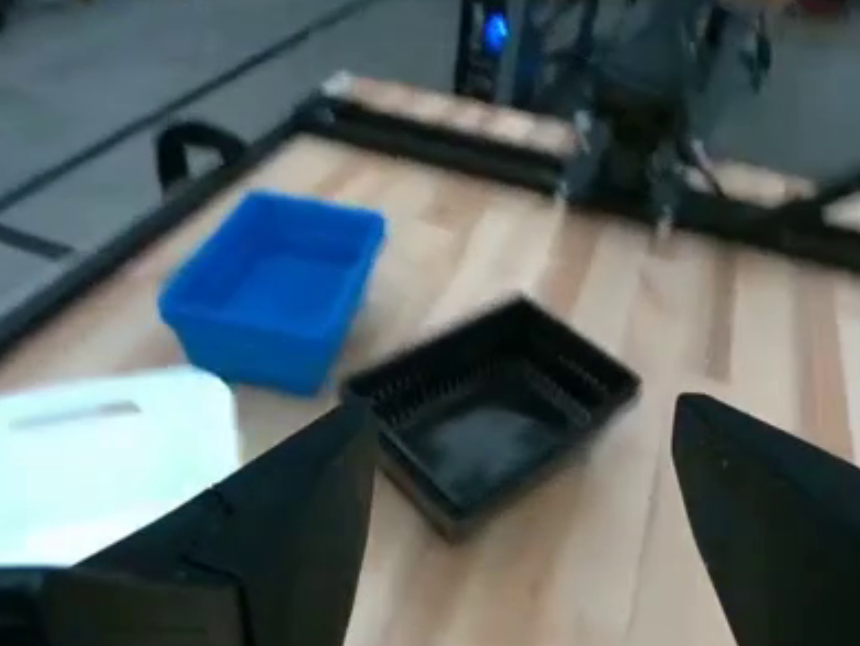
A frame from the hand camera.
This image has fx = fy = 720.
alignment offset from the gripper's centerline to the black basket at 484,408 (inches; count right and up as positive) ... [0.3, -7.3]
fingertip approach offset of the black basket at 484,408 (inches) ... 13.8
